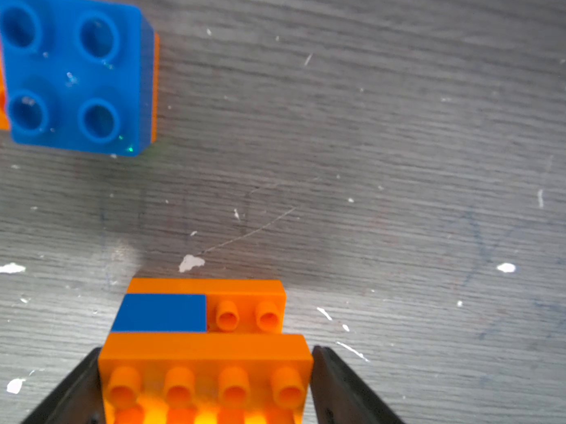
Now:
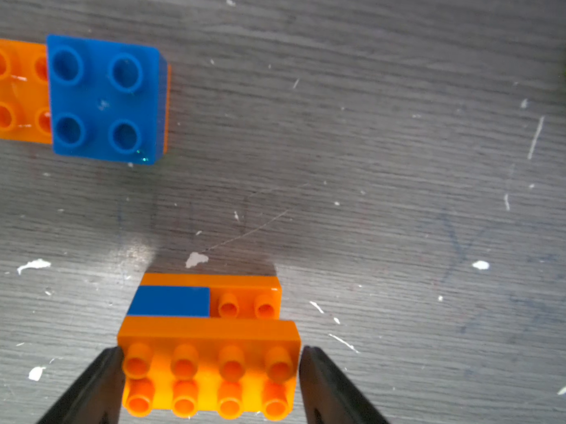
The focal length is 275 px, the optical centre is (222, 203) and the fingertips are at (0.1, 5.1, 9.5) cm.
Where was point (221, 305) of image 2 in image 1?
[219, 315]
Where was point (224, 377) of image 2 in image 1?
[223, 405]
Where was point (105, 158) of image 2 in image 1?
[77, 148]
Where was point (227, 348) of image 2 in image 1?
[228, 371]
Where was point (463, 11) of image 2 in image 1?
out of view
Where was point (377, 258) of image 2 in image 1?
[393, 261]
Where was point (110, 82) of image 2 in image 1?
[78, 50]
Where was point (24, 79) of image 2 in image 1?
out of view
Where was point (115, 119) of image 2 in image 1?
[86, 98]
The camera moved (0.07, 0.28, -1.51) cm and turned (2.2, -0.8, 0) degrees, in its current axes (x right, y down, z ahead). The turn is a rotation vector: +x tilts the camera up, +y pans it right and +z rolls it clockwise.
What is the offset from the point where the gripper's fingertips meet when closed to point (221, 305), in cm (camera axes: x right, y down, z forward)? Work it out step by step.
In image 1: (219, 315)
Lens distortion: small
Without the rotation = (219, 315) rotated by (-2.2, 0.8, 0) degrees = (223, 328)
Parallax in y = 328 - 305 = 23 px
Pixels from centre = 328 - 203 = 125 px
Depth = (focal length × move down - pixels from centre × move ahead) / parallax = (275 × 0.28 - 125 × (-1.51)) / 23 = (77 - (-188.75)) / 23 = 265.75 / 23 = 11.6 cm
Right of the camera ≈ 0.0 cm
Down from the camera ≈ 4.0 cm
From the fingertips = (right, down, depth) - fingertips = (0.0, 4.0, 11.6) - (0.1, 5.1, 9.5) = (-0.1, -1.1, 2.1) cm
Is that point where the fingertips would close? no
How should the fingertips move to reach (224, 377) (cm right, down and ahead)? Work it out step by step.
In image 1: (223, 405)
Lens distortion: small
Without the rotation = (223, 405) rotated by (-2.2, 0.8, 0) degrees = (227, 422)
Parallax in y = 422 - 377 = 45 px
Pixels from centre = 422 - 203 = 219 px
Depth = (focal length × move down - pixels from centre × move ahead) / parallax = (275 × 0.28 - 219 × (-1.51)) / 45 = (77 - (-330.69)) / 45 = 407.69 / 45 = 9.1 cm
Right of the camera ≈ 0.1 cm
Down from the camera ≈ 5.4 cm
From the fingertips = (right, down, depth) - fingertips = (0.1, 5.4, 9.1) - (0.1, 5.1, 9.5) = (0.0, 0.3, -0.4) cm
Is that point where the fingertips would close? yes
